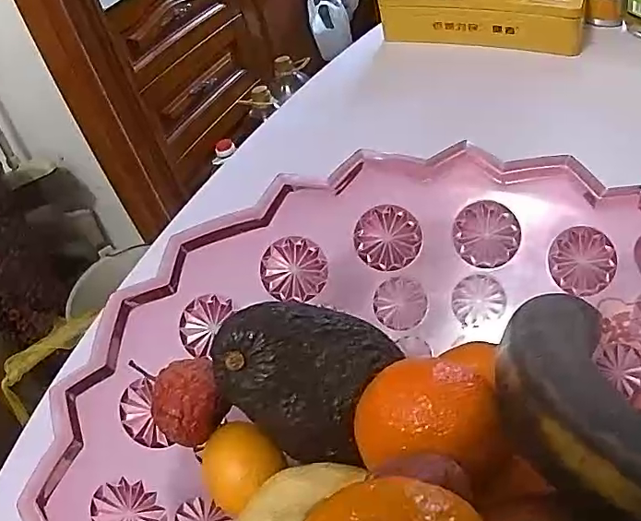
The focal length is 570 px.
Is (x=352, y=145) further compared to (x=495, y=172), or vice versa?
(x=352, y=145)

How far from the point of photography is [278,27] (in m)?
1.598

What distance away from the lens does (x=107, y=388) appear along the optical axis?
0.674 feet

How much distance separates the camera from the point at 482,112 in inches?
15.36

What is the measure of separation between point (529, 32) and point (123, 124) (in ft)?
2.852

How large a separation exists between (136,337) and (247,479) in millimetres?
78

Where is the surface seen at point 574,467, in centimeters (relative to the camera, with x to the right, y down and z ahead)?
(5.9, 4.6, 11.5)

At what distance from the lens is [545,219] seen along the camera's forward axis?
0.738ft

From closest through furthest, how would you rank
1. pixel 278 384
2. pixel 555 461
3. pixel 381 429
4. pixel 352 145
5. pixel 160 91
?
1. pixel 555 461
2. pixel 381 429
3. pixel 278 384
4. pixel 352 145
5. pixel 160 91

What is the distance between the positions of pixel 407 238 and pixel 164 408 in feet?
0.404

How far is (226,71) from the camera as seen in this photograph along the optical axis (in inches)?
56.91

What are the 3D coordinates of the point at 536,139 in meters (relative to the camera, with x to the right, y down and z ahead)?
(0.139, -0.087, 0.357)

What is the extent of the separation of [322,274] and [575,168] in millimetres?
117

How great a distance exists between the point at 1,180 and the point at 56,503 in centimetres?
109.3

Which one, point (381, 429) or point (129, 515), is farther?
point (129, 515)

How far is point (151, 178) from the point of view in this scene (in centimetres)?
119.9

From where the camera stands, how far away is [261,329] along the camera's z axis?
0.181m

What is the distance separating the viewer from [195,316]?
0.759 ft

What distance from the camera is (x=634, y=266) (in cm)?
20.1

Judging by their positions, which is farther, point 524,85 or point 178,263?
point 524,85

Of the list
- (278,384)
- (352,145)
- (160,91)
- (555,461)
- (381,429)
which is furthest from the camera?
(160,91)

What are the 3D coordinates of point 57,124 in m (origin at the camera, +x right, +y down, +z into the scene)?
(-0.563, -0.326, 1.121)

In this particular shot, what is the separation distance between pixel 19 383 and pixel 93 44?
2.318 feet
